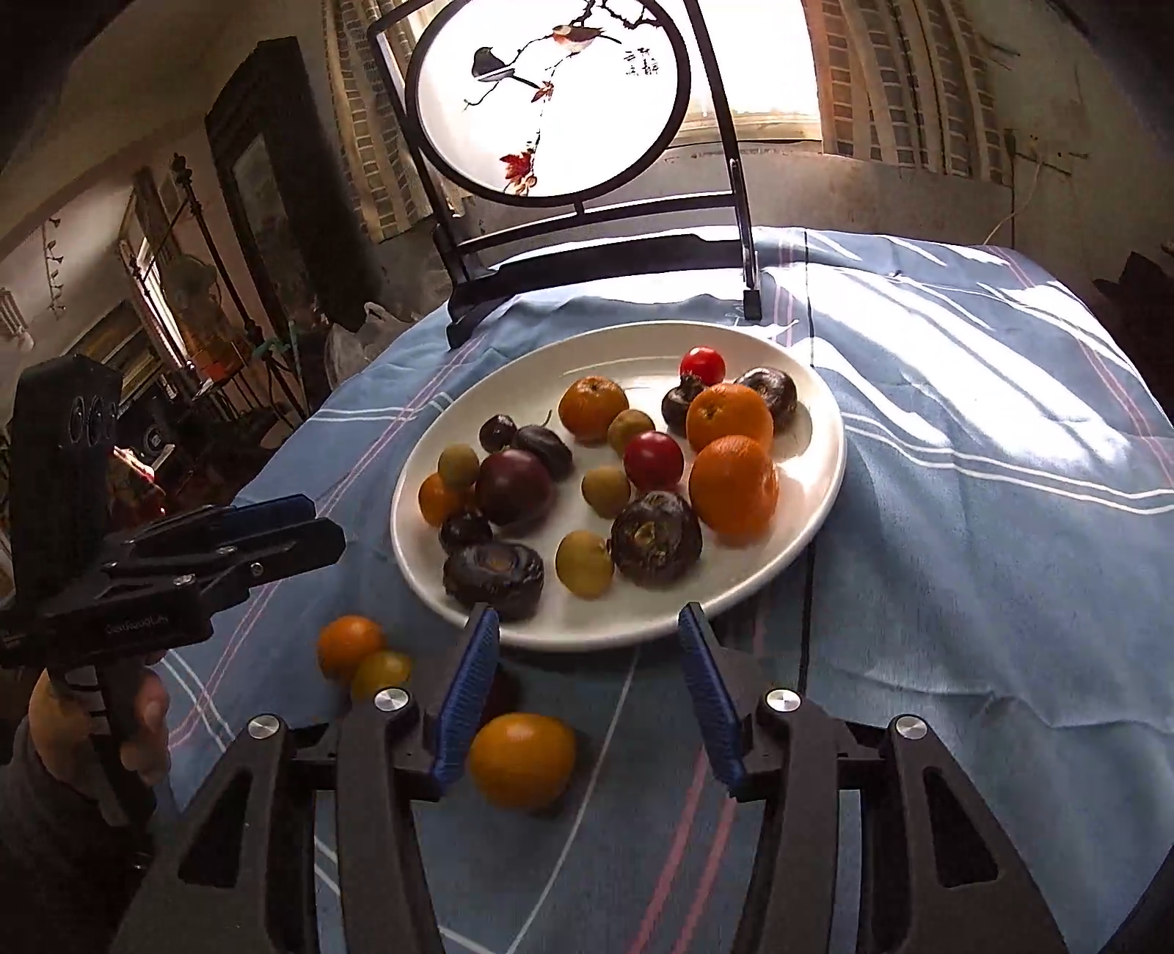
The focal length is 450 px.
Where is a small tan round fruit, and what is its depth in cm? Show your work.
Position in the image: (605, 485)
Opposite edges: (589, 504), (625, 475)
Size in pixels = sqrt((625 - 589)^2 + (504 - 475)^2) = 46 px
True size ≈ 2.4 cm
Depth = focal length * true size / size in pixels = 450 * 2.4 / 46 = 23.5 cm
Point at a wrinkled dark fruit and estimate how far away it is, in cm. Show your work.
Position in the image: (654, 544)
Opposite edges: (615, 564), (695, 517)
Size in pixels = sqrt((695 - 615)^2 + (564 - 517)^2) = 93 px
True size ≈ 4.0 cm
Depth = focal length * true size / size in pixels = 450 * 4.0 / 93 = 19.4 cm
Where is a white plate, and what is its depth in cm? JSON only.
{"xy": [637, 356], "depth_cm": 32.2}
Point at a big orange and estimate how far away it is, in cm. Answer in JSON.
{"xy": [731, 481], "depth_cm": 18.1}
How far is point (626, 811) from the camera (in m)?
0.137
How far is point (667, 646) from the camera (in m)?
0.185
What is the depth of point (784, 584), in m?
0.185
